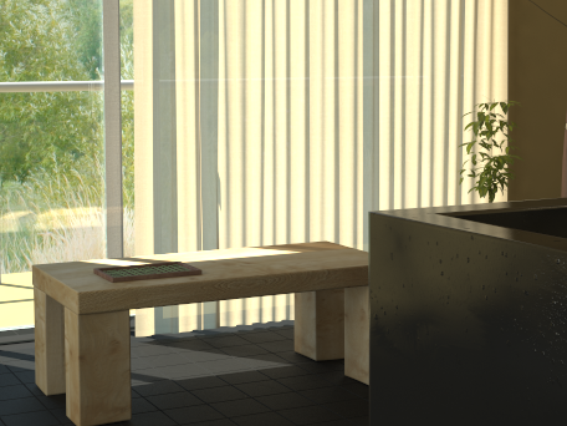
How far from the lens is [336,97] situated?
4.53 meters

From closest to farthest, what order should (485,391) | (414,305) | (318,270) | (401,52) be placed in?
(485,391) < (414,305) < (318,270) < (401,52)

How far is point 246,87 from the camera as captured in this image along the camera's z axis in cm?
433

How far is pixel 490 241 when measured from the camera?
1863mm

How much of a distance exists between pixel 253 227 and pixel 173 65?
73 cm

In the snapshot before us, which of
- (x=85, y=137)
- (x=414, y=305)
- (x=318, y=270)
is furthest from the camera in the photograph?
(x=85, y=137)

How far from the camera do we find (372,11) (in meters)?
4.58

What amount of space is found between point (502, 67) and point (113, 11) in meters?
1.76

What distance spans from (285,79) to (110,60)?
708mm

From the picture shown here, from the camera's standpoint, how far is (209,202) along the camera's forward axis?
14.2 feet

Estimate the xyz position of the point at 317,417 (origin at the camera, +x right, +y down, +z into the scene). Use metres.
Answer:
(0.10, 0.60, 3.34)

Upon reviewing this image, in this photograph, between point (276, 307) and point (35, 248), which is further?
point (276, 307)

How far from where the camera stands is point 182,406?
3.43 meters

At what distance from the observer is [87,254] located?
4326 millimetres

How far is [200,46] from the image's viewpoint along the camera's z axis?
4236mm

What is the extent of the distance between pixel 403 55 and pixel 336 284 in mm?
1456

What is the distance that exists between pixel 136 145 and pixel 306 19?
88 cm

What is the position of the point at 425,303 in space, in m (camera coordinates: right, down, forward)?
(0.26, 0.16, 2.04)

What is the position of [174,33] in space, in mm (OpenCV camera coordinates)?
(-415, -686, 4162)

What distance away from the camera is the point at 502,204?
2.29 metres

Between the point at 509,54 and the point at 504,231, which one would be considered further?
the point at 509,54

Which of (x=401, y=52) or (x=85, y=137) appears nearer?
(x=85, y=137)

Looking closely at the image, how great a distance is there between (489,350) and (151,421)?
1.63m
